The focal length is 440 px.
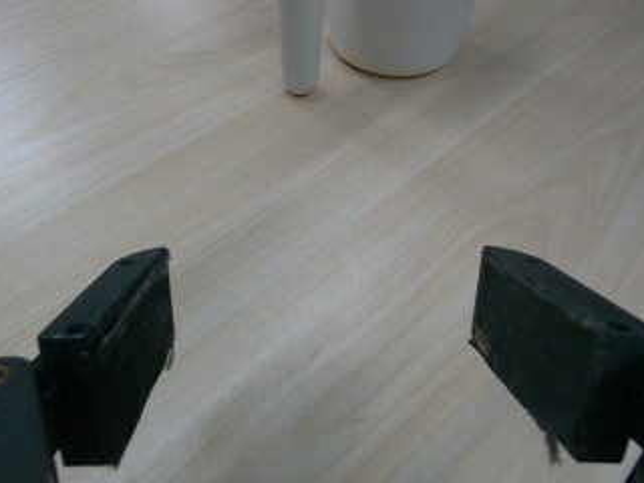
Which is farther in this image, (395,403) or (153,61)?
(153,61)

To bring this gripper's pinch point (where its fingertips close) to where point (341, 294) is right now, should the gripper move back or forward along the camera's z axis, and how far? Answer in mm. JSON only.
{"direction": "forward", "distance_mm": 39}

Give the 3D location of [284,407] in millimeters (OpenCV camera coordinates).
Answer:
(-11, 49, 129)

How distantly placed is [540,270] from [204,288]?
105 mm

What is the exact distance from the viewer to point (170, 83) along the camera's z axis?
0.217 meters

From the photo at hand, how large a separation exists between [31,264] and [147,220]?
1.74 inches

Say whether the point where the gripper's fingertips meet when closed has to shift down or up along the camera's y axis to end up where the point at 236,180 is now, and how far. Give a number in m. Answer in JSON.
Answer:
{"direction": "up", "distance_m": 0.033}

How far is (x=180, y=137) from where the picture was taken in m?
0.195

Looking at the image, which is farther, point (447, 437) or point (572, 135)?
point (572, 135)

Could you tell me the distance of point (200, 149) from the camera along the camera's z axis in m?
0.191

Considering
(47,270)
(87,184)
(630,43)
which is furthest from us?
(630,43)

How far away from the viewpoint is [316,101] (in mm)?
215

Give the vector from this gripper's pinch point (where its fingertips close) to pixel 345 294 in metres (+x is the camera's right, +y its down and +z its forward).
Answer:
(0.007, 0.011, 0.039)

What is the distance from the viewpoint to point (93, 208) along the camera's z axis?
0.550ft

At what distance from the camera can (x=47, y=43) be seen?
0.765 ft

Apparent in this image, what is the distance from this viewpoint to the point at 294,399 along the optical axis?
131 mm

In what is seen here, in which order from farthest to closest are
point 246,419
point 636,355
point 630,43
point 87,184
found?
point 630,43
point 87,184
point 246,419
point 636,355

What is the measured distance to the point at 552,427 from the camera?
3.07 inches

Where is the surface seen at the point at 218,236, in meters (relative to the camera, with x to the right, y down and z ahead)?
(-0.040, -0.002, 0.164)

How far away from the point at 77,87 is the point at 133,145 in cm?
5.8

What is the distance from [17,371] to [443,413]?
11.2cm

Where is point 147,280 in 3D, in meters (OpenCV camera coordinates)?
(-0.035, 0.008, 0.085)

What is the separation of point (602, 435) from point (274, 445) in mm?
82

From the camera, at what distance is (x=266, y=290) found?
152 mm

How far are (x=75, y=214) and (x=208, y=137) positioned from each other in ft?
0.215

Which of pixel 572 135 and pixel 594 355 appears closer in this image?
pixel 594 355

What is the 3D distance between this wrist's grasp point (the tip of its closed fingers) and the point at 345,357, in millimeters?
40
